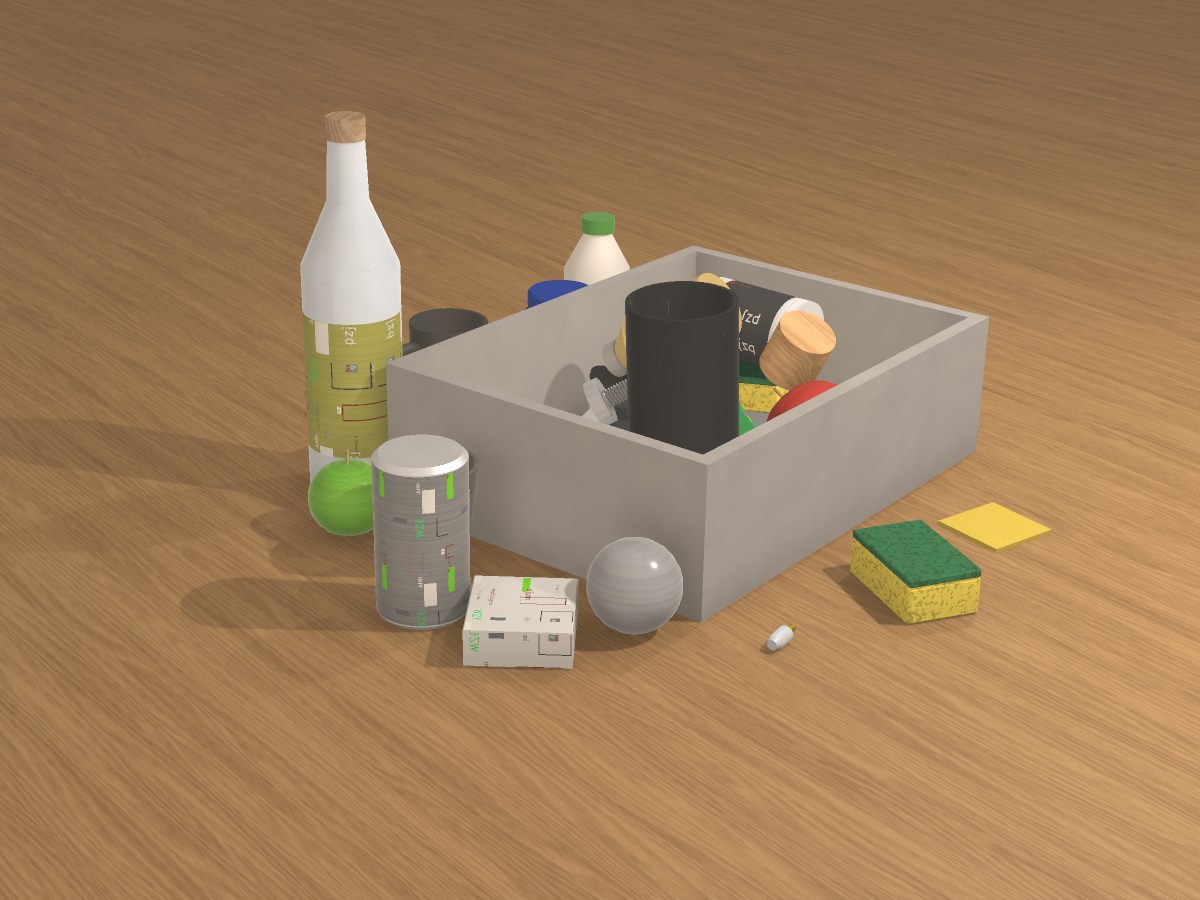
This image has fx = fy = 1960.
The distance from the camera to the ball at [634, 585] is 1.32 metres.
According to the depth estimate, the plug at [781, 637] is 1.33 metres from the camera.
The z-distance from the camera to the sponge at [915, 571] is 1.37 metres.
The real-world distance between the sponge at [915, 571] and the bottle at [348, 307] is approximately 0.46 metres.
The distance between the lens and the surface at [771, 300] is 1.63 metres.
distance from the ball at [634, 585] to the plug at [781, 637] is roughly 0.11 metres
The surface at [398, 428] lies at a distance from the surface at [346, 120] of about 0.24 metres.
